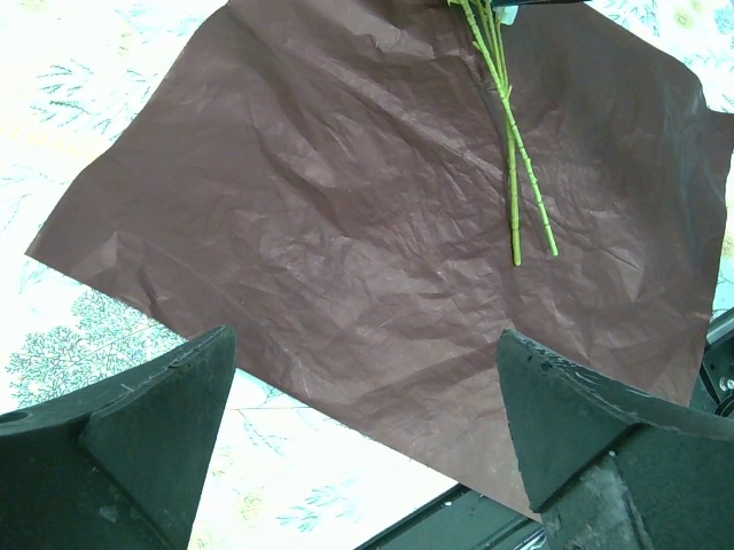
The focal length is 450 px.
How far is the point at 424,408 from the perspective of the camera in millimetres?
358

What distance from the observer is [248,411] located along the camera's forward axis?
1.047ft

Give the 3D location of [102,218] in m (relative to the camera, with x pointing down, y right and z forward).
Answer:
(-0.043, -0.189, 0.315)

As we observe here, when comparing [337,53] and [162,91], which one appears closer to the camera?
[162,91]

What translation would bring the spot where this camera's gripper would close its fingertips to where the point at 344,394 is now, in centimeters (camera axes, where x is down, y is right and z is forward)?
(6.9, -1.6, 19.2)

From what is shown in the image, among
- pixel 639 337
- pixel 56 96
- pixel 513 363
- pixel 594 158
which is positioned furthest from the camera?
pixel 594 158

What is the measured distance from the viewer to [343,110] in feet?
1.28

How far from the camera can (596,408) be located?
0.08 metres

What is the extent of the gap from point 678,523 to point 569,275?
395 mm

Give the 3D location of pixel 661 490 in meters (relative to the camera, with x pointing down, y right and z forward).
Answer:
(0.031, 0.043, 0.065)

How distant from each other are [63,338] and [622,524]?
1.077 feet

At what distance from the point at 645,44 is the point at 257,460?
610 millimetres

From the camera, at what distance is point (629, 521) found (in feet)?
0.24

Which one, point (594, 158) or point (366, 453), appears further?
point (594, 158)

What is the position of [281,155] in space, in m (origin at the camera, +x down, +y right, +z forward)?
(-0.101, -0.071, 0.365)

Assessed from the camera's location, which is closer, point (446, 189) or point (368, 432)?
point (368, 432)

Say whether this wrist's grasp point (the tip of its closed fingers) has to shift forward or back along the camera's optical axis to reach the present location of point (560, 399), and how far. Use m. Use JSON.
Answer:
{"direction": "back", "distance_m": 0.050}

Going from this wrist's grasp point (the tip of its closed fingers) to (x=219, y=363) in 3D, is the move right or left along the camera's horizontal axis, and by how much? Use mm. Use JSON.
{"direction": "left", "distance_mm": 43}

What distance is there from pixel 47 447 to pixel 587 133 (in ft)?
1.72

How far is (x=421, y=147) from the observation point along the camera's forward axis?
406 millimetres

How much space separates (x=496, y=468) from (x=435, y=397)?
0.255 feet

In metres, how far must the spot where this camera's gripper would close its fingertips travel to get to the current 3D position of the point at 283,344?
0.20

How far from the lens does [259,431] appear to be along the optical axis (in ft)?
1.05

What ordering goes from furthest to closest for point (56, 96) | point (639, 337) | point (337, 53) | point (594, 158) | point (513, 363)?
point (594, 158) → point (639, 337) → point (337, 53) → point (56, 96) → point (513, 363)

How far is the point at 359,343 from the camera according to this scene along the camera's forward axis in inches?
13.92

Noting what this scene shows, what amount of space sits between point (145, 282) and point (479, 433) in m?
0.28

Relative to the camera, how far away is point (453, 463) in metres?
0.36
